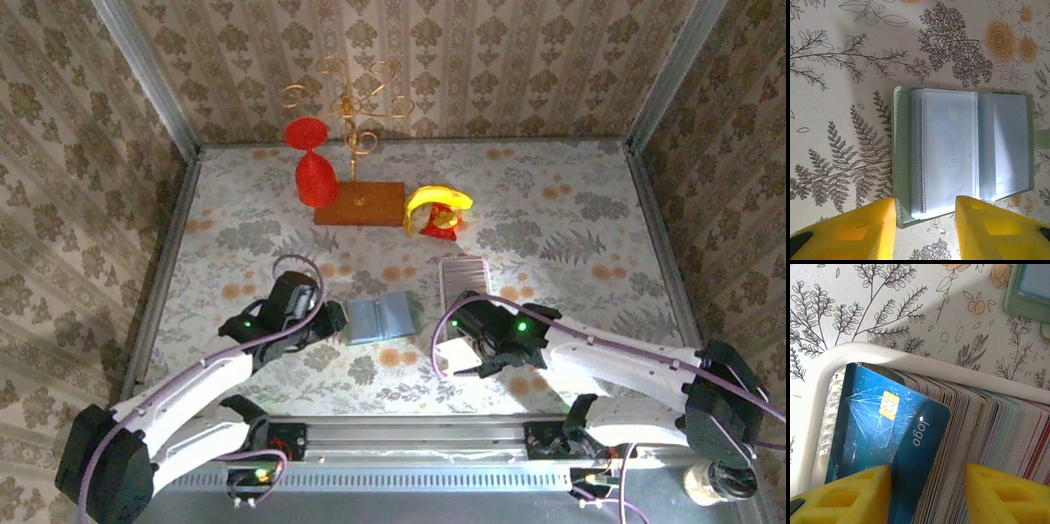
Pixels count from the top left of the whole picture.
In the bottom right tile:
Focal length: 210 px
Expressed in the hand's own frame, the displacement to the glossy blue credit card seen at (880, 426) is two centimetres left, two centimetres up and zero centimetres forward.
